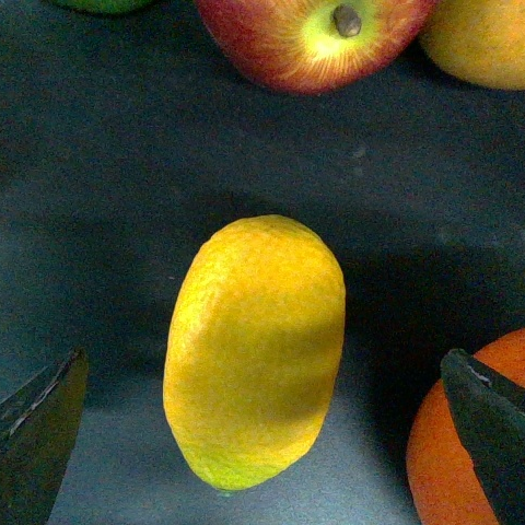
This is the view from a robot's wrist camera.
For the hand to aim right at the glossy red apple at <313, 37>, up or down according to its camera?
Move the hand up.
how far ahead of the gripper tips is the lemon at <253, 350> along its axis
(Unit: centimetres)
About 1.0 cm along the axis.
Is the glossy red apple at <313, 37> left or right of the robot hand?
Going by the photo, right.
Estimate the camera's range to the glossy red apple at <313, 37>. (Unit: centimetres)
Close to 12.9 cm.
